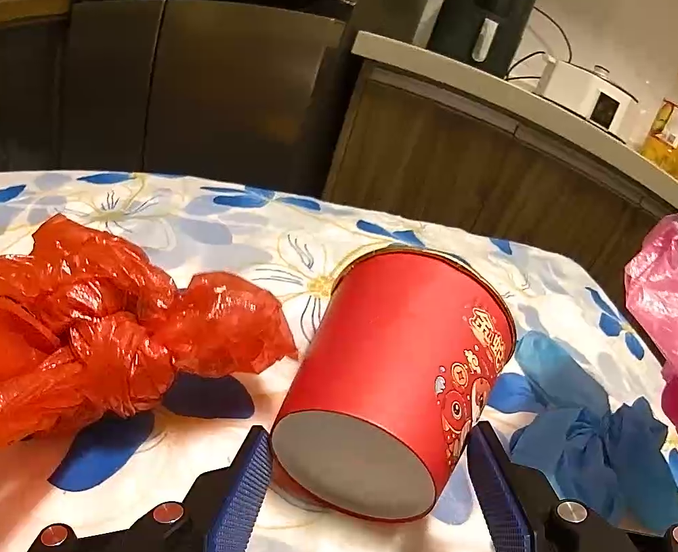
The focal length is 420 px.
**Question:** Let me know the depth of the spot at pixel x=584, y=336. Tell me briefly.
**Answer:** It's 12.0 inches away.

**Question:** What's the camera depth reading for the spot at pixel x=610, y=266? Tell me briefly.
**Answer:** It's about 28.7 inches away.

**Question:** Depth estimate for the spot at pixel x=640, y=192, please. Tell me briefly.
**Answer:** Maybe 25.4 inches.

